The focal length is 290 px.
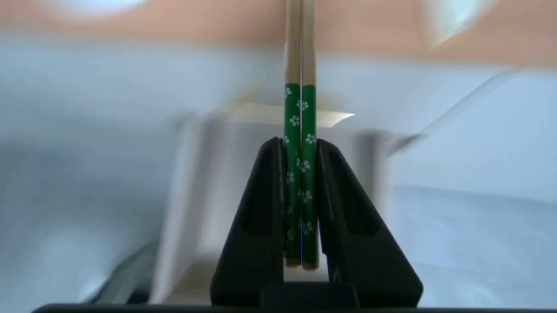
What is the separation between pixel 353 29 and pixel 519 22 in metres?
0.128

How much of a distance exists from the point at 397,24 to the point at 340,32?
0.045 m

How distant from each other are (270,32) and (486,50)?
0.168m

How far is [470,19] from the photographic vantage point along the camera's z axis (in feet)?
0.714

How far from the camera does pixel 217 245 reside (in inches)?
22.32

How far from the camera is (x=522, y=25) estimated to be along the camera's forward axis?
22.0cm

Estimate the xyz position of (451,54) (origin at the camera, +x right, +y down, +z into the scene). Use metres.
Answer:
(0.133, -0.077, 0.216)

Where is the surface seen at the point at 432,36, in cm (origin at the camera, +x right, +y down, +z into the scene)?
(12.1, -9.3, 22.1)

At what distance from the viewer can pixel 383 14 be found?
9.05 inches

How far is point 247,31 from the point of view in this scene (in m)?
0.234

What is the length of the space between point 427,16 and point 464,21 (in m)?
0.027

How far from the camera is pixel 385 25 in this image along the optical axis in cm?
22.7

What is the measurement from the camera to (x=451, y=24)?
218 mm

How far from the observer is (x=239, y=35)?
23.4 centimetres

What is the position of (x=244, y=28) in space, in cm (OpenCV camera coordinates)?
(-2.7, -10.5, 23.4)

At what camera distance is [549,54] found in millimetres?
211
